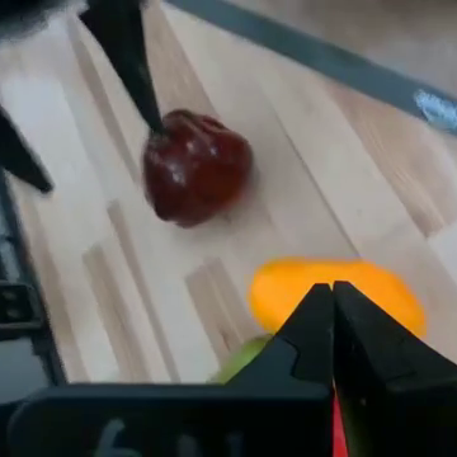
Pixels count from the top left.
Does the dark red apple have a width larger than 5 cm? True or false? True.
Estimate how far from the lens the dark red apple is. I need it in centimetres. 27.3 cm.
